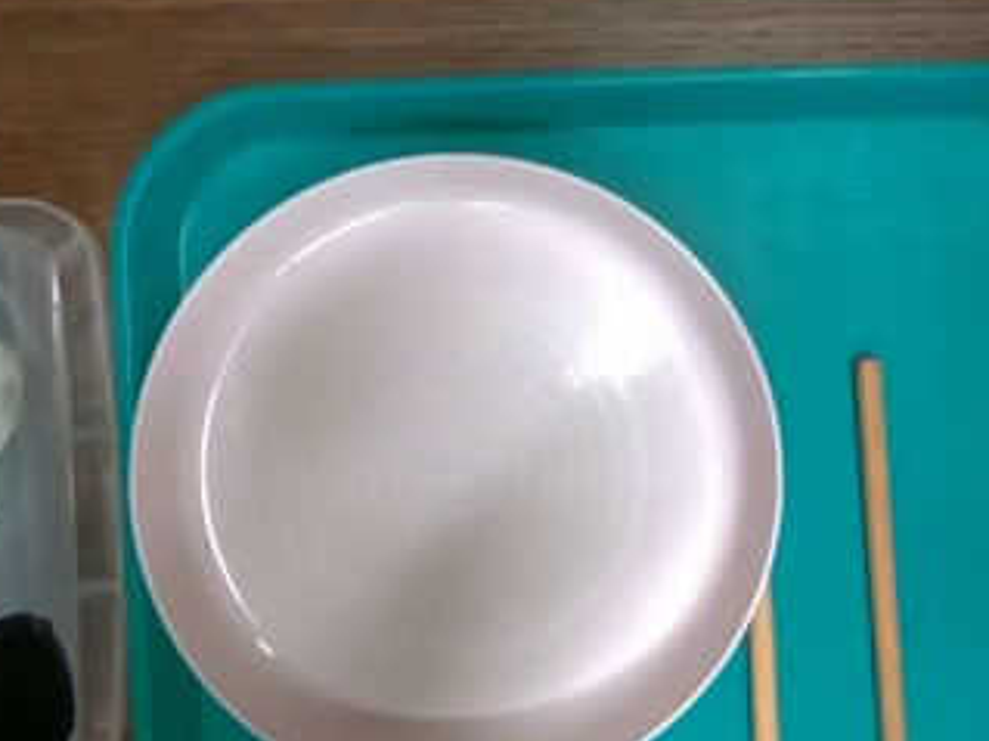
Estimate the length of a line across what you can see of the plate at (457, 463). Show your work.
True span ≈ 18.5 cm
Edges: (131, 477), (779, 477)
Apparent span = 779 - 131 = 648 px
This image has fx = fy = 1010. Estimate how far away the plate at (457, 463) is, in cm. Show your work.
Depth = focal length · true span / apparent span = 1010 · 18.5 / 648 = 28.8 cm
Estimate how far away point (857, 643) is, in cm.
30.9
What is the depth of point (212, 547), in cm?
29.9
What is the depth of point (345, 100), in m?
0.29
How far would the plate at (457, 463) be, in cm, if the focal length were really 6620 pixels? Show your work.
Depth = focal length · true span / apparent span = 6620 · 18.5 / 648 = 189.0 cm
